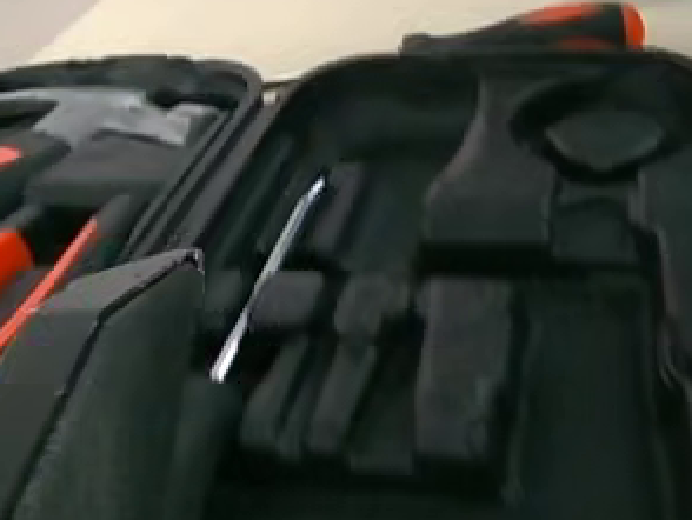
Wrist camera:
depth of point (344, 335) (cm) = 21.4
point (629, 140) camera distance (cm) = 26.5
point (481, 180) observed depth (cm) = 25.1
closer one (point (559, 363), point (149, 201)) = point (559, 363)
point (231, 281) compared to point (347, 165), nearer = point (231, 281)
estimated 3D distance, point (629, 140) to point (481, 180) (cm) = 5.0
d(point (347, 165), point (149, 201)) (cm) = 6.0
